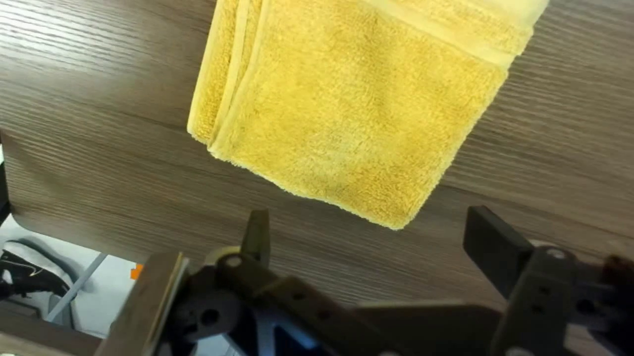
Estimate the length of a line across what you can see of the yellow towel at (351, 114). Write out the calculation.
Real size ~ 19.4 cm
Edge pixels: (189, 114), (481, 114)
Size in pixels = 481 - 189 = 292 px
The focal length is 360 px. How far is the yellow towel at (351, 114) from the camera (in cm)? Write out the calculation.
Depth = focal length * real size / size in pixels = 360 * 19.4 / 292 = 23.9 cm
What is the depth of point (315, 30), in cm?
22.2
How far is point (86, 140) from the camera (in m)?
0.304
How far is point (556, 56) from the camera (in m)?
0.216
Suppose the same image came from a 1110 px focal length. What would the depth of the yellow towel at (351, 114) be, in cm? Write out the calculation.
Depth = focal length * real size / size in pixels = 1110 * 19.4 / 292 = 73.7 cm
